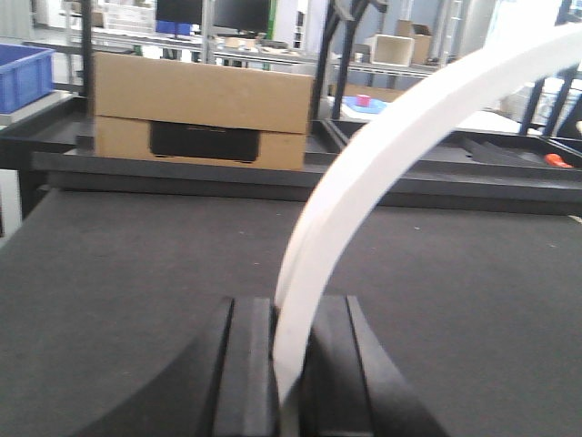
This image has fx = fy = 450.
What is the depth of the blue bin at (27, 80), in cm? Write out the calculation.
True size ≈ 20.2 cm
Edges: (27, 46), (27, 104)
Apparent size = 104 − 46 = 58 px
Depth = focal length × true size ÷ apparent size = 450 × 20.2 ÷ 58 = 156.7 cm
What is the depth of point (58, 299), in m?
0.635
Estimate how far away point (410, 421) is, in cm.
6.7
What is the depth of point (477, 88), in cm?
8.4
